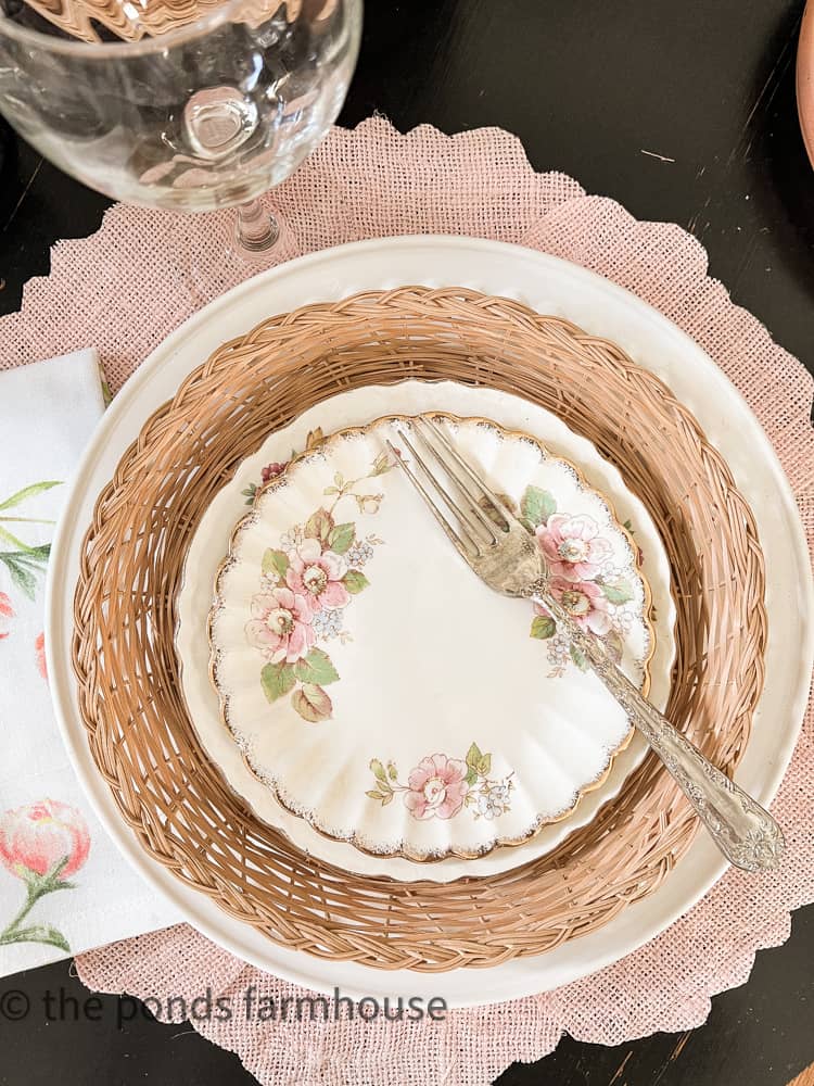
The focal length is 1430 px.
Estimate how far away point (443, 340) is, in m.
0.520
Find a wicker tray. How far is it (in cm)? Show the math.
Position in the image: (177, 505)
Edge pixels: (123, 815), (698, 429)
Size in pixels = √((698 − 123)² + (815 − 429)²) = 693 px
True size ≈ 24.3 cm
Distance = focal length × true size / size in pixels = 1430 × 24.3 / 693 = 50.1 cm
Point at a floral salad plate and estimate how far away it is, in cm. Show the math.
Position in the image: (420, 649)
Edge pixels: (231, 542), (612, 754)
Size in pixels = √((612 − 231)² + (754 − 542)²) = 436 px
True size ≈ 15.7 cm
Distance = focal length × true size / size in pixels = 1430 × 15.7 / 436 = 51.5 cm
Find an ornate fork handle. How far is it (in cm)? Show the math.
Position in the image: (683, 760)
Edge pixels: (535, 584), (774, 867)
Size in pixels = √((774 − 535)² + (867 − 584)²) = 370 px
True size ≈ 12.1 cm
Distance = focal length × true size / size in pixels = 1430 × 12.1 / 370 = 46.8 cm
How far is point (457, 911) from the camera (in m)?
0.499
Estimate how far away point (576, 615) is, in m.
0.510
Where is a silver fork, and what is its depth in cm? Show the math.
Position in the image: (529, 581)
Edge pixels: (402, 428), (773, 864)
Size in pixels = √((773 − 402)² + (864 − 428)²) = 572 px
True size ≈ 20.2 cm
Distance = focal length × true size / size in pixels = 1430 × 20.2 / 572 = 50.5 cm
